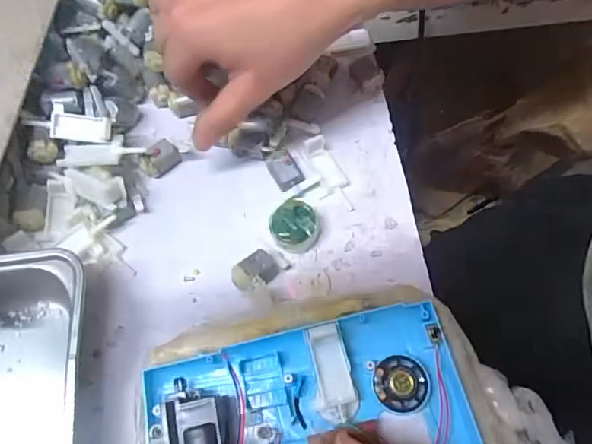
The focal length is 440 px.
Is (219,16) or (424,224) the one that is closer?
(219,16)

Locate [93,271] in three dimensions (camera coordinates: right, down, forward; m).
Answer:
(-0.137, 0.034, 0.299)

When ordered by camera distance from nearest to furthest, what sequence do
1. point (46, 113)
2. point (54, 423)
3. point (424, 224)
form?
1. point (54, 423)
2. point (46, 113)
3. point (424, 224)

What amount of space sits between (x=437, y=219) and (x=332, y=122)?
636 millimetres

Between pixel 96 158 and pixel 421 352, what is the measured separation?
247mm

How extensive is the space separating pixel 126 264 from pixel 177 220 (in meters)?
0.046

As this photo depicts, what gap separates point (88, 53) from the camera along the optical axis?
0.316m

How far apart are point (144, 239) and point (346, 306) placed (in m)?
0.154

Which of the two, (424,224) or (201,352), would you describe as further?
(424,224)

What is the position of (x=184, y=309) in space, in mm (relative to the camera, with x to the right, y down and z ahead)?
(-74, 58, 292)

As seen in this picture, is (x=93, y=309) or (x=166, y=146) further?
(x=166, y=146)

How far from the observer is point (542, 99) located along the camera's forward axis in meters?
0.594

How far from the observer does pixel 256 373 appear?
0.245 metres

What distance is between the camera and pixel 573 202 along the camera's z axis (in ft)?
1.262

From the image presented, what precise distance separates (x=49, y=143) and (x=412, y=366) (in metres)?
0.277

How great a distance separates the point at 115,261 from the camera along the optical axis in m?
0.302

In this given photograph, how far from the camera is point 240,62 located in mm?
244

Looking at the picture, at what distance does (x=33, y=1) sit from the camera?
0.327 metres

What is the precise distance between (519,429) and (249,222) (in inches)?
8.13

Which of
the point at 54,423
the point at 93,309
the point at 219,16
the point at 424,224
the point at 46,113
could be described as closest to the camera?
the point at 219,16

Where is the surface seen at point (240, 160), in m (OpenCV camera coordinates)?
(-0.042, -0.047, 0.332)

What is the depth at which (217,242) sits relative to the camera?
312 millimetres

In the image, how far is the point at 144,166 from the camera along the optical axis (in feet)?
1.057
